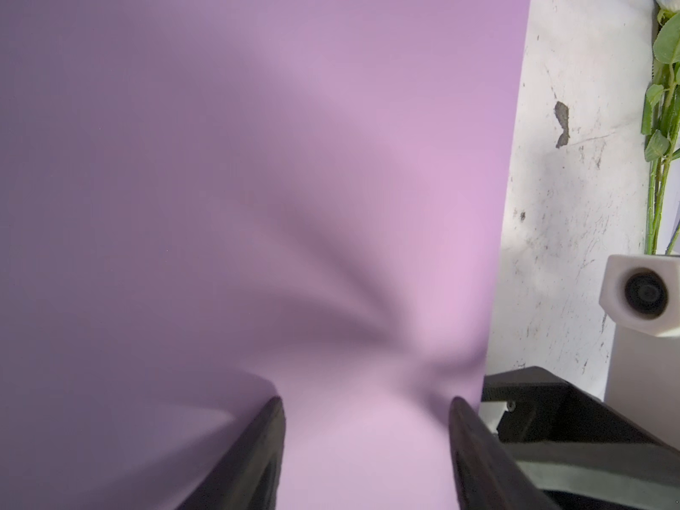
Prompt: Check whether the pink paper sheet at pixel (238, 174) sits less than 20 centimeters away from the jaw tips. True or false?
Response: true

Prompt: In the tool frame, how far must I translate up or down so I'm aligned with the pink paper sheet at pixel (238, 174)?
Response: up 7.1 centimeters

